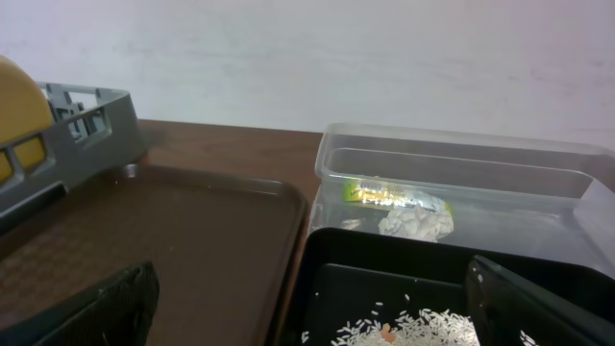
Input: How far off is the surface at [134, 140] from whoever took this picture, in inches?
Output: The surface at [134, 140] sits about 19.9 inches away.
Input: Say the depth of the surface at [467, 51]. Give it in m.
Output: 0.520 metres.
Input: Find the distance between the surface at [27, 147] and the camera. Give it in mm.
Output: 349 millimetres or so.
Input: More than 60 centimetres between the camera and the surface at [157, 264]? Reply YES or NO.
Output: NO
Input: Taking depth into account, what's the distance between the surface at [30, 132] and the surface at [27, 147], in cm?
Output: Estimated: 1.8 centimetres.
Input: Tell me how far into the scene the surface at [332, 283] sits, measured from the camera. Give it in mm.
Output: 303 millimetres or so.
